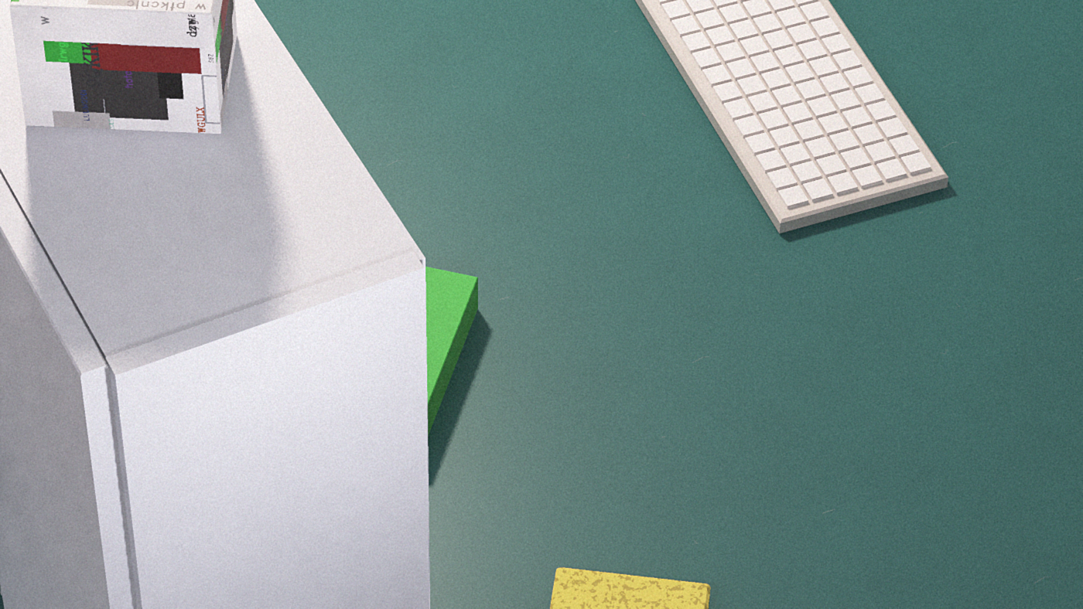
(1) How far is the box seen at column 124, row 62 located from pixel column 805, row 35?
Solution: 0.91 m
(2) distance from camera to the box seen at column 124, row 62?
Solution: 1.63 m
(3) Assess if pixel column 908, row 120 is at a larger distance from the camera than pixel column 236, row 212. (Y/N)
Solution: Y
(4) For pixel column 805, row 35 and pixel column 267, row 527, which is farther from the camera?
Solution: pixel column 805, row 35
(5) Determine the distance from pixel column 900, row 308 to pixel column 236, row 212.
Solution: 0.76 m
(6) How much distance separates the camera from pixel column 620, row 603?
Solution: 2.06 m
(7) What's the camera's distance to pixel column 900, row 308?
Solution: 2.28 m
(8) Tell me how far into the scene pixel column 568, row 593 sits, measured from the camera.
Solution: 2.07 m
